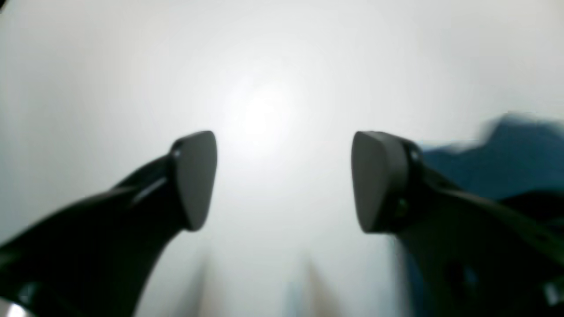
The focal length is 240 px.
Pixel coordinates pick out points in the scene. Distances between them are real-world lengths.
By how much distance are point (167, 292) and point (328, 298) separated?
0.392 ft

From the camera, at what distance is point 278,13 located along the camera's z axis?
260mm

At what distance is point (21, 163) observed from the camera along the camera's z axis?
0.194 meters

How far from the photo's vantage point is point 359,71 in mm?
246

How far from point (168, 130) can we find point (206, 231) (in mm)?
95

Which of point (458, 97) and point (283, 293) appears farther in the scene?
point (458, 97)

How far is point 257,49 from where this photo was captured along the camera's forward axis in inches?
9.54

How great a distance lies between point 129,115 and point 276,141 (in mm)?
132

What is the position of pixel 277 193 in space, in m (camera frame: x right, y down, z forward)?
(-0.008, 0.027, 0.200)

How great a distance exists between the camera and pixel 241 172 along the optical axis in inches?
8.01

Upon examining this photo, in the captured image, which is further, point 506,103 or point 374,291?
point 506,103

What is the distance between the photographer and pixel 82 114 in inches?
8.27

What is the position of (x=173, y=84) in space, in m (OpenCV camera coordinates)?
(-0.106, -0.072, 0.224)

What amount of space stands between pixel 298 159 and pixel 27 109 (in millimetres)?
246

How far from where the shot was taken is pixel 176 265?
0.179 meters

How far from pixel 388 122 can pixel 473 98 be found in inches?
4.31

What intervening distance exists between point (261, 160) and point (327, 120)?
72mm

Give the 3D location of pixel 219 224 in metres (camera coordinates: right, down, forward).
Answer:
(-0.053, 0.051, 0.190)

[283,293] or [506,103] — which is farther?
[506,103]

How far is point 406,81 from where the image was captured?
24.9cm

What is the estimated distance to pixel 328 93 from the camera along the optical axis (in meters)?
0.234
